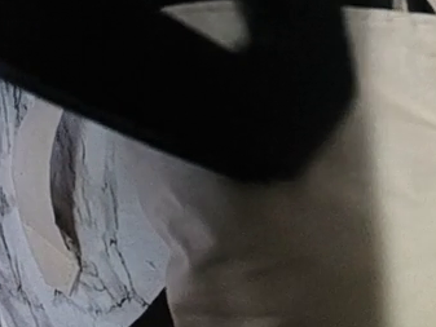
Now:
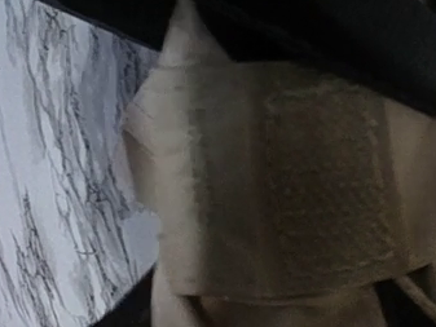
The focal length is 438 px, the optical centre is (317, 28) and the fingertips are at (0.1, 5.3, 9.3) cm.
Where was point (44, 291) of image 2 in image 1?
out of view
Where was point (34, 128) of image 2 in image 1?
out of view
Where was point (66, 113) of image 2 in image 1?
out of view
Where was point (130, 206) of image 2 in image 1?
[9, 201]
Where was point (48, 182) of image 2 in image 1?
out of view
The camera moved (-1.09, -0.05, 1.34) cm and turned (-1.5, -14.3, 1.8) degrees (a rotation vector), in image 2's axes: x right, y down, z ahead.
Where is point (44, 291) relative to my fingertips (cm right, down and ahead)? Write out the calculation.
In image 1: out of view, so can't triangulate
Estimated depth ≈ 20.0 cm
Right of the camera ≈ -16.9 cm
Down from the camera ≈ 16.3 cm
From the fingertips = (right, down, depth) - fingertips = (-16.9, 16.3, 20.0) - (0.1, 5.3, 9.3) = (-17.0, 11.0, 10.7) cm
Is that point where the fingertips would close? no
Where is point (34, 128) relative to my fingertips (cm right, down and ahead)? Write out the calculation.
In image 1: out of view, so can't triangulate
Estimated depth ≈ 19.6 cm
Right of the camera ≈ -15.2 cm
Down from the camera ≈ 5.4 cm
From the fingertips = (right, down, depth) - fingertips = (-15.2, 5.4, 19.6) - (0.1, 5.3, 9.3) = (-15.3, 0.1, 10.3) cm
Is that point where the fingertips would close? no
